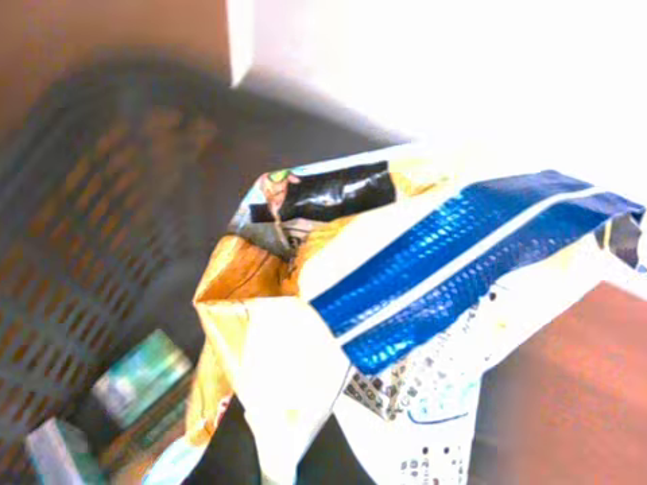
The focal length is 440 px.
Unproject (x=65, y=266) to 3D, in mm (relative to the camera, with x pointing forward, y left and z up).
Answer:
(307, 191, -18)

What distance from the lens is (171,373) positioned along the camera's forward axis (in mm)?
415

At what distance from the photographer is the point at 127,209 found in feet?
1.18

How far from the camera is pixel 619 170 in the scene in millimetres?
483

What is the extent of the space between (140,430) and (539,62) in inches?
20.27

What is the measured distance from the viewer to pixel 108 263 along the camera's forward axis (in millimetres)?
360

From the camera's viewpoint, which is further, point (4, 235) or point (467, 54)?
point (467, 54)

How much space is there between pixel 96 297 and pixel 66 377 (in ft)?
0.27

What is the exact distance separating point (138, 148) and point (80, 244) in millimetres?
91

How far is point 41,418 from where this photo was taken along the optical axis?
0.36 m

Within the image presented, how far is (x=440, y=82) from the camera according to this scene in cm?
48.9

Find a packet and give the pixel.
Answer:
(430, 282)

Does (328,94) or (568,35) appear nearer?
(568,35)

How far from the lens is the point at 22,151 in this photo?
9.54 inches

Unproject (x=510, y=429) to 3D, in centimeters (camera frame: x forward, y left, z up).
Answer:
(50.3, -20.6, -20.8)

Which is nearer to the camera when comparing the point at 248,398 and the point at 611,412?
the point at 248,398

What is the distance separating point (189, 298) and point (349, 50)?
1.091 feet

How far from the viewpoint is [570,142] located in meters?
0.48
